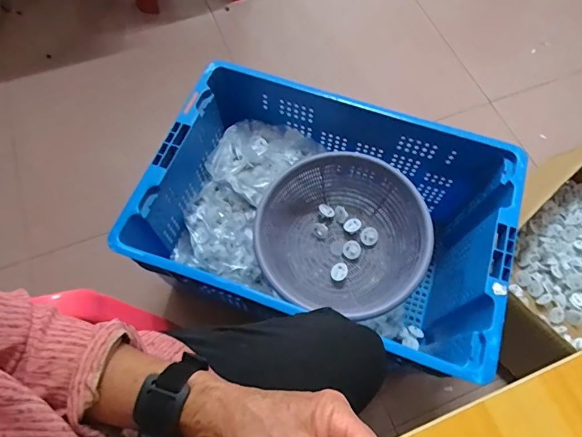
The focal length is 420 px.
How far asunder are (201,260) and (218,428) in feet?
1.705

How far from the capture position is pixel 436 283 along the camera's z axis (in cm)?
88.6

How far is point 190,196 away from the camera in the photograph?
2.676ft

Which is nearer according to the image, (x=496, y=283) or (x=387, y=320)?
(x=496, y=283)

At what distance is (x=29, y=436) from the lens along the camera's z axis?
0.292 meters

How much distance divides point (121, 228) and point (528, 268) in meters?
0.828

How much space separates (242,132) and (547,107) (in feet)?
2.778

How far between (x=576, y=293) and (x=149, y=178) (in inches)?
34.87

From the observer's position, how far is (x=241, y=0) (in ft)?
4.232

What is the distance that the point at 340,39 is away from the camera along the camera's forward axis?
4.371ft

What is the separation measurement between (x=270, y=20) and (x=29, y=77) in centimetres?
72.4

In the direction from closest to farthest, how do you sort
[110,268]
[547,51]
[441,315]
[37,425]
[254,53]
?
[37,425] → [441,315] → [110,268] → [547,51] → [254,53]

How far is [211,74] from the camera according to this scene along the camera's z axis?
0.769 metres

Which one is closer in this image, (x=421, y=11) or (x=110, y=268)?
(x=110, y=268)

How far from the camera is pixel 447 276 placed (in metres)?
0.813

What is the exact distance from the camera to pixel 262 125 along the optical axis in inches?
33.72

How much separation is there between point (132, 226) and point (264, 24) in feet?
3.006

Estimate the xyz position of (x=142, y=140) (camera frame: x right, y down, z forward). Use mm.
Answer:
(-520, -274, 1489)

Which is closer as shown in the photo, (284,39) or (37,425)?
(37,425)

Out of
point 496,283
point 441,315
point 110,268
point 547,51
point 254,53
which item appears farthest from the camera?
point 254,53

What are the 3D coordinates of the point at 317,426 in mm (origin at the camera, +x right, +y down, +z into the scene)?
(17, 136, 278)

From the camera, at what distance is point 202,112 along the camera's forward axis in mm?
754

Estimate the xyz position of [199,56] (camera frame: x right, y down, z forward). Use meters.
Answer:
(-0.294, -0.522, 1.357)
